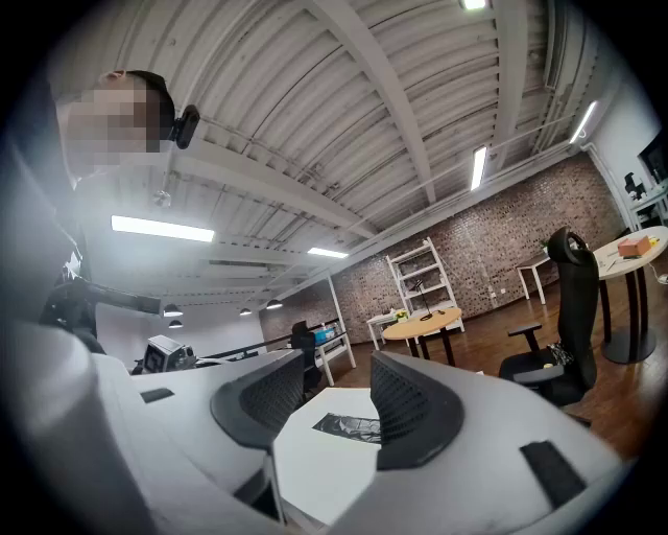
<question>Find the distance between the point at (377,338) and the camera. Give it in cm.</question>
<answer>404.1 centimetres.</answer>
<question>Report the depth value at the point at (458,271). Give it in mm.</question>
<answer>2984 millimetres.</answer>
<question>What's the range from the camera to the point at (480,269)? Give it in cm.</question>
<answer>269.2 centimetres.</answer>
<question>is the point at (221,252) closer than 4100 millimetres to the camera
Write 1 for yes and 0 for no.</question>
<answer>1</answer>
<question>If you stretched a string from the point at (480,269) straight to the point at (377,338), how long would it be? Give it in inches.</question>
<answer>120.0 inches.</answer>
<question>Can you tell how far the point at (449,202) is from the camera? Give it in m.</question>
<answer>2.889 metres.</answer>
